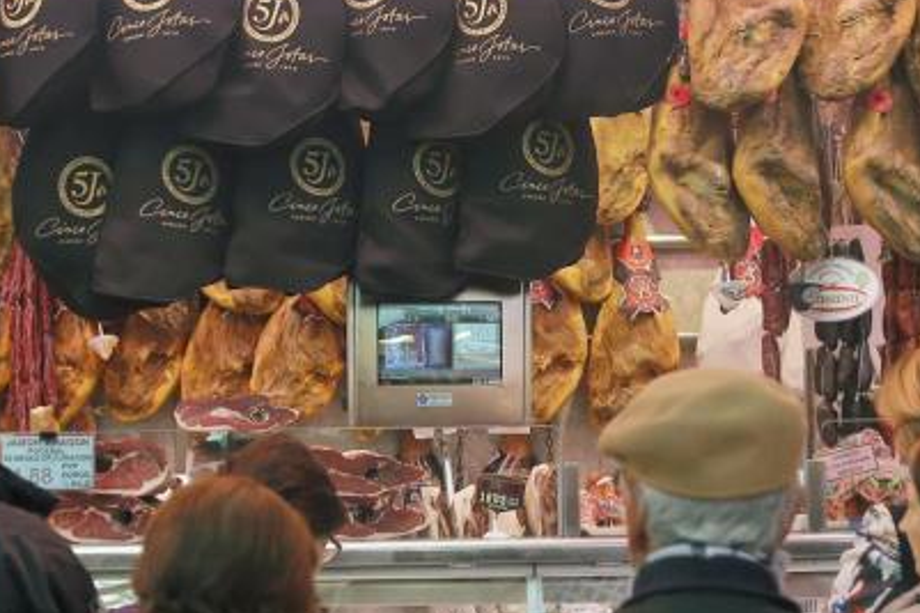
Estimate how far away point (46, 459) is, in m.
4.043
